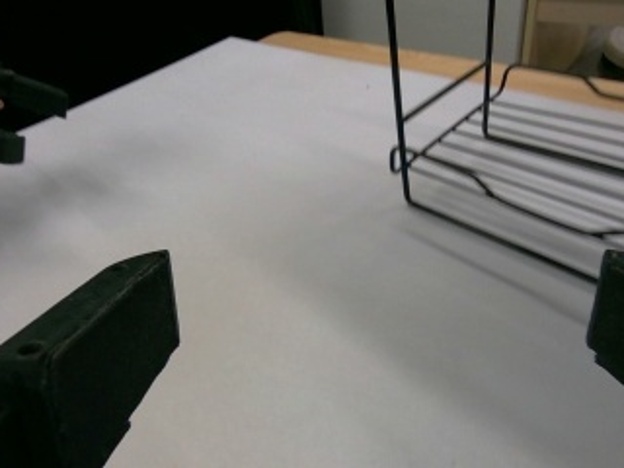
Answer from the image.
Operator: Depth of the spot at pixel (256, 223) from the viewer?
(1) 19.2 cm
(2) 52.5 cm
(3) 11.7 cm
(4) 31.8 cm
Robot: 4
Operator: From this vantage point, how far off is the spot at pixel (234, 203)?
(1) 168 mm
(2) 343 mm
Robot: 2
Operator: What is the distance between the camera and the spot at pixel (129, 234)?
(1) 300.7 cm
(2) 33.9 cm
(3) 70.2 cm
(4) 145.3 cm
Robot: 2
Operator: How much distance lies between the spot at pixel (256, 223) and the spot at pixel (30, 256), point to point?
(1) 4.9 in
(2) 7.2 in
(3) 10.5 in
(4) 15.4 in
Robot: 2
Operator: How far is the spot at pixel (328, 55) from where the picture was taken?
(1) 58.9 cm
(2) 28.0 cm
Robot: 1
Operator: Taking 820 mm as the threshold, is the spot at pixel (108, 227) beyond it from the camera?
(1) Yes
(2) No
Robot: 2
